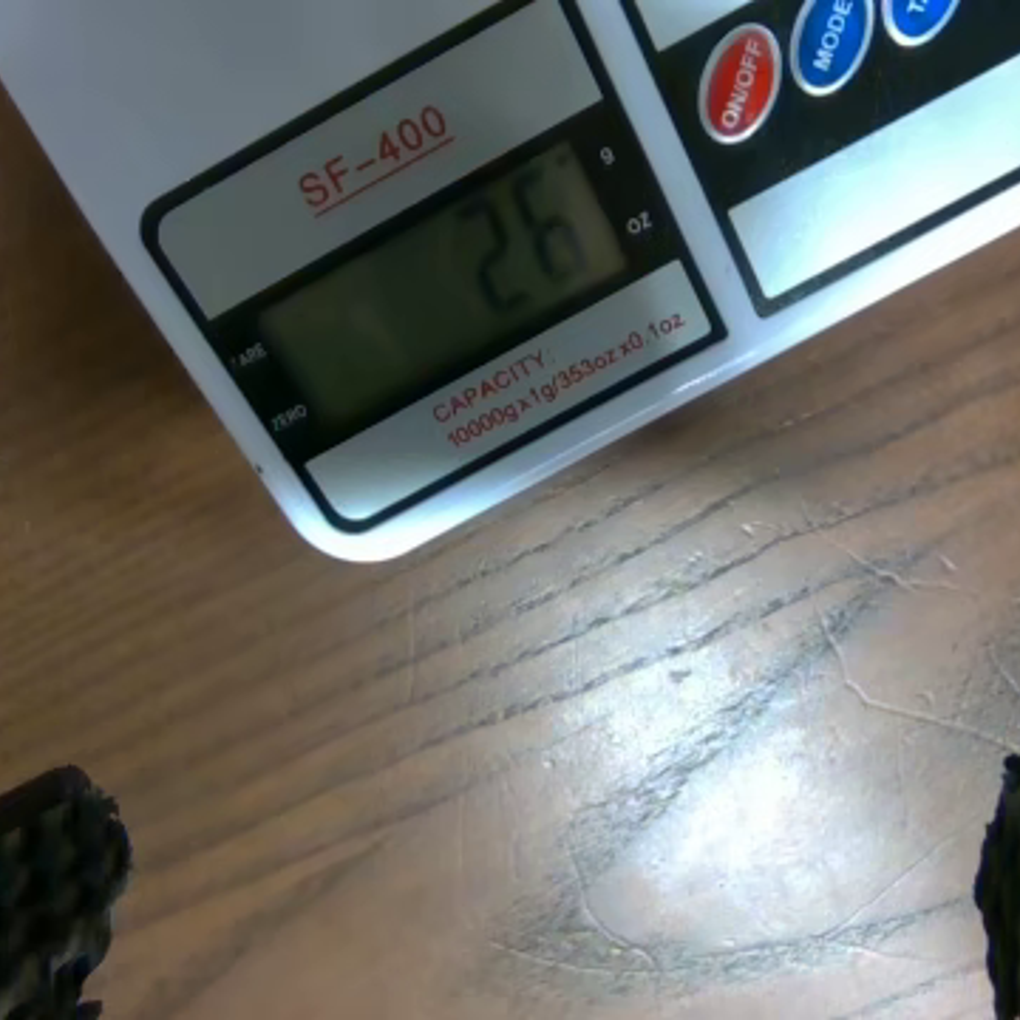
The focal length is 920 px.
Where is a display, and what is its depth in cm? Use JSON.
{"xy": [403, 313], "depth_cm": 13.5}
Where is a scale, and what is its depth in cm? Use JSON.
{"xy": [474, 216], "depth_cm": 13.2}
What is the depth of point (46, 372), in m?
0.154
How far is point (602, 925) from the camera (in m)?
0.182
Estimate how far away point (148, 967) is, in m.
0.181
